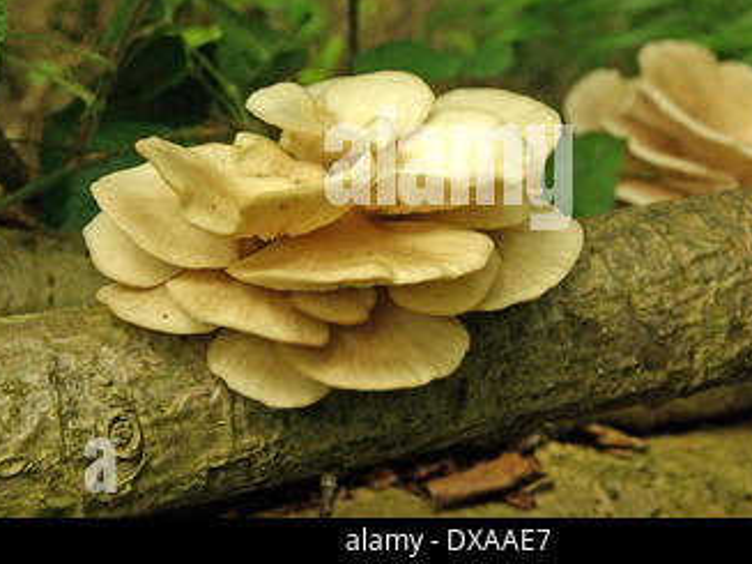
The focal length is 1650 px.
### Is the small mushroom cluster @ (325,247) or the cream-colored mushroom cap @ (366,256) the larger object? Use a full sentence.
Of the cream-colored mushroom cap @ (366,256) and the small mushroom cluster @ (325,247), the bigger one in real life is the small mushroom cluster.

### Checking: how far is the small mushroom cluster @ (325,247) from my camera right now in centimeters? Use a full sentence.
Looking through the camera, the small mushroom cluster @ (325,247) is about 58.9 centimeters away.

